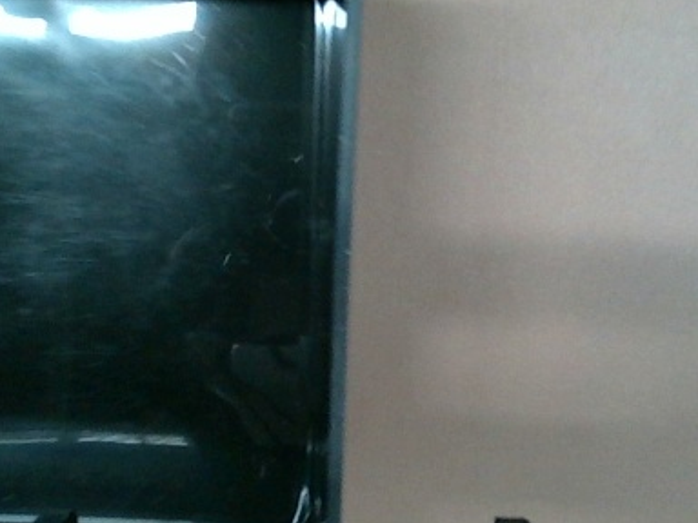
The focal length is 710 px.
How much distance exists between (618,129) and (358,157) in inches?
3.96

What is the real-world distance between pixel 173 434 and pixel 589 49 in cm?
22.4

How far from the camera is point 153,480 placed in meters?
0.293

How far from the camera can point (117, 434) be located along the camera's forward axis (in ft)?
0.948

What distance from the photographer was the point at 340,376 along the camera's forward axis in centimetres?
16.7

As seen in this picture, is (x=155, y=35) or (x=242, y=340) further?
(x=242, y=340)

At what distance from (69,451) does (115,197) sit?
0.109 m

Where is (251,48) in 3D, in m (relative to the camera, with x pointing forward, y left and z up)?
(0.262, 0.036, 0.079)

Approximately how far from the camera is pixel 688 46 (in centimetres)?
26.7

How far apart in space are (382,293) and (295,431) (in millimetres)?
68

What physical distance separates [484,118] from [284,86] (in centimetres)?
7.7

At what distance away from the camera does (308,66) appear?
0.263m

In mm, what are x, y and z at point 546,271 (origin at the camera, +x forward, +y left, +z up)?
(282, -79, -4)

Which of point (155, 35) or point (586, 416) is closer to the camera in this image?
point (155, 35)

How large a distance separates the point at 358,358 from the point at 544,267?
0.083 m

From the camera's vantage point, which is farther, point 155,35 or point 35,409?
point 35,409

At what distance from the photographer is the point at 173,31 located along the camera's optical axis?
26.0cm

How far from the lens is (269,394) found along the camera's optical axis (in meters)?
0.287

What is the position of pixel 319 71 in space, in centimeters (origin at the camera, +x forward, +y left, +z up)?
(26.3, 1.1, 7.1)

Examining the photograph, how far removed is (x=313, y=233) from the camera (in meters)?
0.274

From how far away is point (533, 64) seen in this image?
26.7 centimetres
